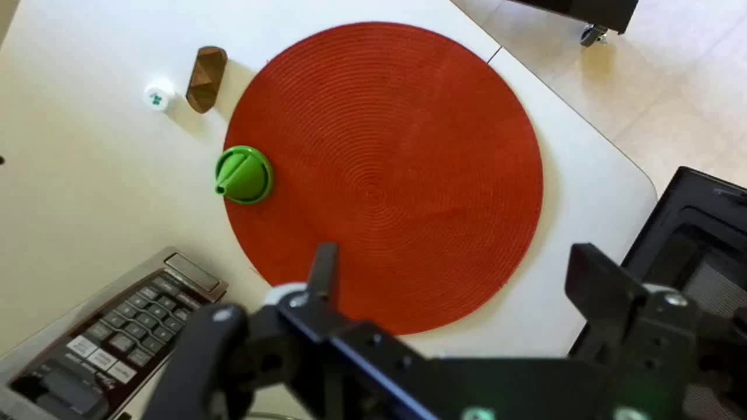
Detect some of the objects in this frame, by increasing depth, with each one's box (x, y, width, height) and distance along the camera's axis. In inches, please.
brown wooden block: [186, 46, 42, 67]; 18.0 in
green plastic funnel: [215, 146, 58, 58]; 18.4 in
white bottle cap: [143, 79, 31, 32]; 18.8 in
red round placemat: [225, 23, 317, 311]; 19.0 in

